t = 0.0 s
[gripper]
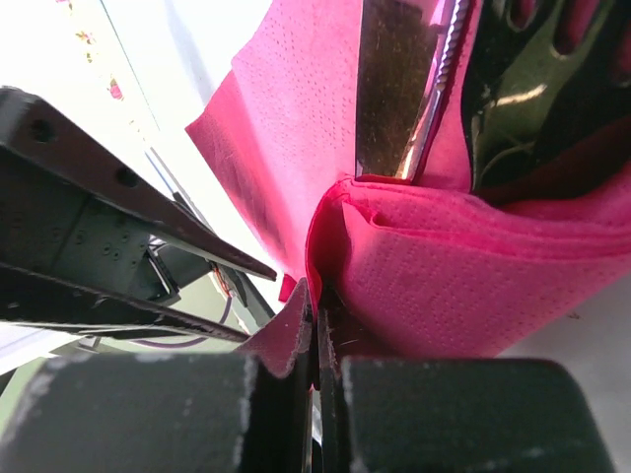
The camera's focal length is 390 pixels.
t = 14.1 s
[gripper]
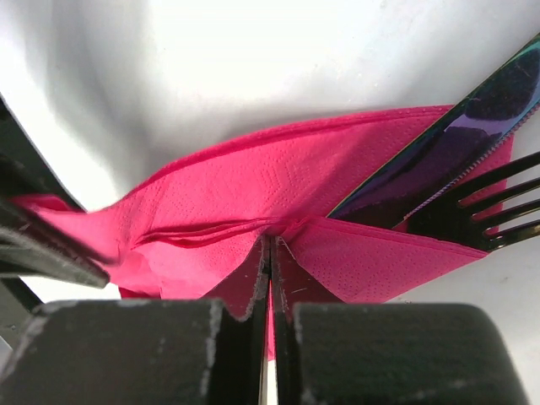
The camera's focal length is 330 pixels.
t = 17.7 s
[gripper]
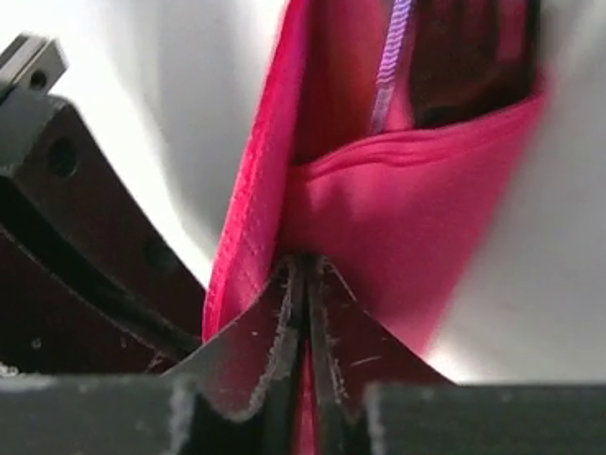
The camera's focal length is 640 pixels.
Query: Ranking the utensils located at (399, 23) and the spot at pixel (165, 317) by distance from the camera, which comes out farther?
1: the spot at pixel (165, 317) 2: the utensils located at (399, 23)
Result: 1
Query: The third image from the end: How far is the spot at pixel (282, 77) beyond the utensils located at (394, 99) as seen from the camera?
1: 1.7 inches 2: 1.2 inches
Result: 2
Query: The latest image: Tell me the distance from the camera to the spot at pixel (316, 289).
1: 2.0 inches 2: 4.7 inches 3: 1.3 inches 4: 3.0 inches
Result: 2
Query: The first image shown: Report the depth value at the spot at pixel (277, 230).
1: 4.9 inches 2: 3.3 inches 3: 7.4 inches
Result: 3
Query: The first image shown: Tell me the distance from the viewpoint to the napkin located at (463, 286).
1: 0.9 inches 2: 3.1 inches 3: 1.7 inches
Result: 2
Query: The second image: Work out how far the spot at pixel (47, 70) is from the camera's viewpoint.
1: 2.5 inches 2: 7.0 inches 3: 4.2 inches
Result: 2
